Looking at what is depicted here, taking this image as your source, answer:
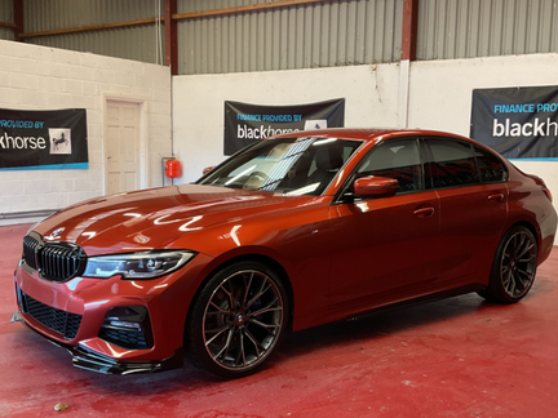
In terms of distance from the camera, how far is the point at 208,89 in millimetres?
11740

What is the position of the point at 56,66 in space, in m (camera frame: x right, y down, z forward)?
(-3.68, -2.36, 9.96)

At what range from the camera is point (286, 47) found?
1099 centimetres

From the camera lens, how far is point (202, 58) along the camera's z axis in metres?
12.0

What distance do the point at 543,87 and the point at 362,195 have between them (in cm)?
590

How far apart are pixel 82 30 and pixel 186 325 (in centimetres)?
1220

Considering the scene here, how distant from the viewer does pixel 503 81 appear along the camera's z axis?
28.6 ft

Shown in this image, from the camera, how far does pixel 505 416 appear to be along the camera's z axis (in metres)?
2.98

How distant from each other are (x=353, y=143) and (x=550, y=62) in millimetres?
5690

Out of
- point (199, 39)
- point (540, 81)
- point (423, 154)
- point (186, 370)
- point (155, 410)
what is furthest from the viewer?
point (199, 39)

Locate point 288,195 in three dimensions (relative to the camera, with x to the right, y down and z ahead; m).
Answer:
(0.06, -0.08, 3.73)

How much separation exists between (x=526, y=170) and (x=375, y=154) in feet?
18.1

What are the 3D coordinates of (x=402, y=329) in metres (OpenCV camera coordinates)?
(0.90, 0.88, 4.34)

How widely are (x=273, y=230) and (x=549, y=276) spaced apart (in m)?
4.22

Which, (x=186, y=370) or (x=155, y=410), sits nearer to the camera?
(x=155, y=410)

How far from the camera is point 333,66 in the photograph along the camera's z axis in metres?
10.4

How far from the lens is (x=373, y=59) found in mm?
10065

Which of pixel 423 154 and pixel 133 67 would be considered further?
pixel 133 67

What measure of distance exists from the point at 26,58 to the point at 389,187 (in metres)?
7.83

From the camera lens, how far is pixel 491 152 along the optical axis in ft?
15.8

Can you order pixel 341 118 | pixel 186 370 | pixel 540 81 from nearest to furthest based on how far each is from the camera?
pixel 186 370
pixel 540 81
pixel 341 118

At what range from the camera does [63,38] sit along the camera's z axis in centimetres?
1417

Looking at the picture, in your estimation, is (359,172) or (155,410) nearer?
(155,410)
